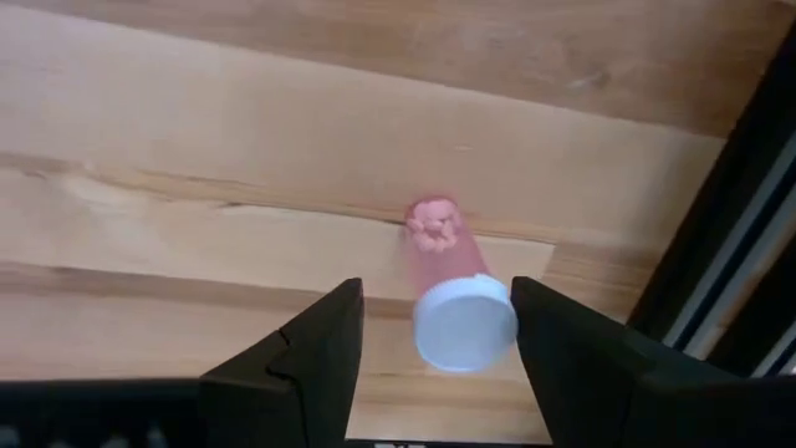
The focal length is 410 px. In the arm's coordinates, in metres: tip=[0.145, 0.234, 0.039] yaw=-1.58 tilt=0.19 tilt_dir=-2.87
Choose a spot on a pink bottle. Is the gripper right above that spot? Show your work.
Pink bottle: pixel (450, 293)
Where the gripper would land: (444, 292)
Error right in the image ~ 0.000 m
Error up in the image ~ 0.008 m
Image right, in the arm's axes = (cos(yaw), sin(yaw)) = (cos(-1.58), sin(-1.58)) = (-0.009, -1.000)
Image up, in the arm's axes = (-sin(yaw), cos(yaw)) = (1.000, -0.009)
Move = error right * image right + error up * image up = 0.000 * (-0.009, -1.000) + 0.008 * (1.000, -0.009) = (0.008, 0.000) m
Target = tip + move = (0.145, 0.234) + (0.008, 0.000) = (0.153, 0.234) m
Distance to move = sqrt(0.008**2 + 0.000**2) = 0.008 m
Lined up (within 0.02 m)? 0.008 < 0.02, so yes
